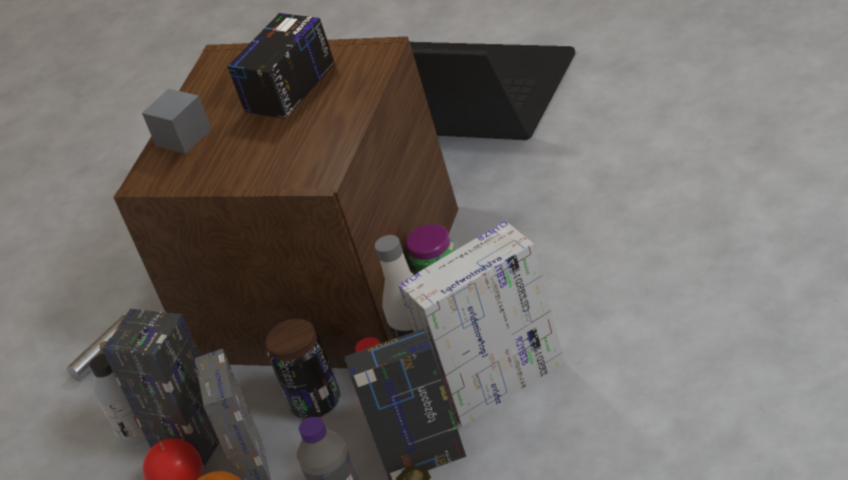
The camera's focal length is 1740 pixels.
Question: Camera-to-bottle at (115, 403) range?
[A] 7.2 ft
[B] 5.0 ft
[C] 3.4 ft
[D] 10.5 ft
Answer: [A] 7.2 ft

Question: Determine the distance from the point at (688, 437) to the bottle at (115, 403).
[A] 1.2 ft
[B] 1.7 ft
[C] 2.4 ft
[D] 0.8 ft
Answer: [C] 2.4 ft

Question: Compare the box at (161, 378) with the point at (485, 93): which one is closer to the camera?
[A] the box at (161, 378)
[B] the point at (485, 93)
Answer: [A] the box at (161, 378)

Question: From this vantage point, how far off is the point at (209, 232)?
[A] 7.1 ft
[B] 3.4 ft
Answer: [A] 7.1 ft

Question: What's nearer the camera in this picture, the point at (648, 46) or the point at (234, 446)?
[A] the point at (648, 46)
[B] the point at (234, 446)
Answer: [B] the point at (234, 446)

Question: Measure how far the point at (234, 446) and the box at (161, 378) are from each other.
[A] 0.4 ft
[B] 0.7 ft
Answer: [A] 0.4 ft

